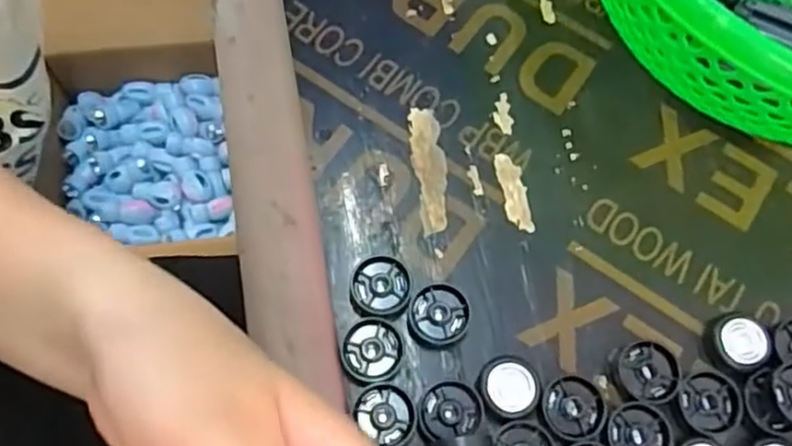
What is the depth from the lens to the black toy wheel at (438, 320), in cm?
27.7
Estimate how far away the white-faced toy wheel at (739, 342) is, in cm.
27.9
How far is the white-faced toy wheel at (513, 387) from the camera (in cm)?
26.7
